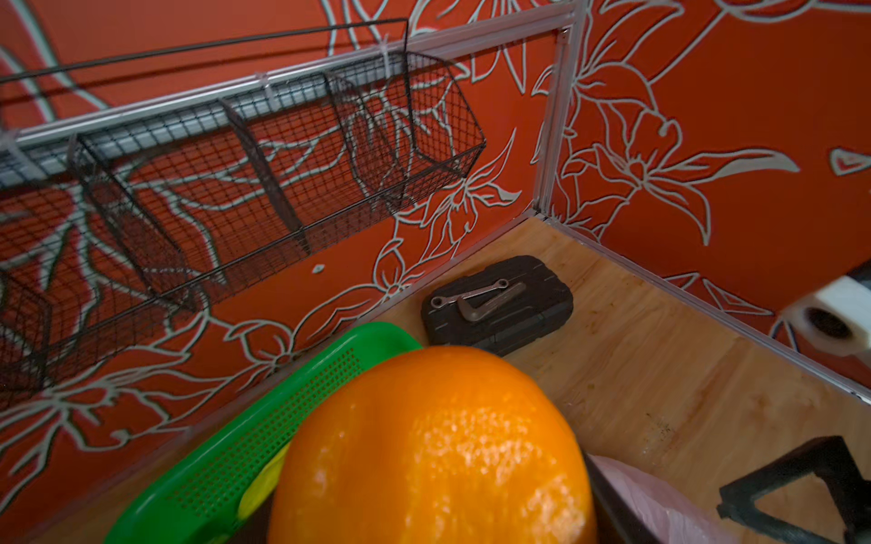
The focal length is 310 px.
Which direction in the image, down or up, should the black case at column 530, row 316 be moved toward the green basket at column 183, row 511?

Down

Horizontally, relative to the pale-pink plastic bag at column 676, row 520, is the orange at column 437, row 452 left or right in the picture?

Left

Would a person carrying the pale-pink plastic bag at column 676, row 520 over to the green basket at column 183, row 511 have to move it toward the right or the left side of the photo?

Left

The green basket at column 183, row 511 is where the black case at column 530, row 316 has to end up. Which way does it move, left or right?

Left

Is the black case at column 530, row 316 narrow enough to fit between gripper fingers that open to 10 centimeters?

No

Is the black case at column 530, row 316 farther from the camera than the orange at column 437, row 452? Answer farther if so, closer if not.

Farther

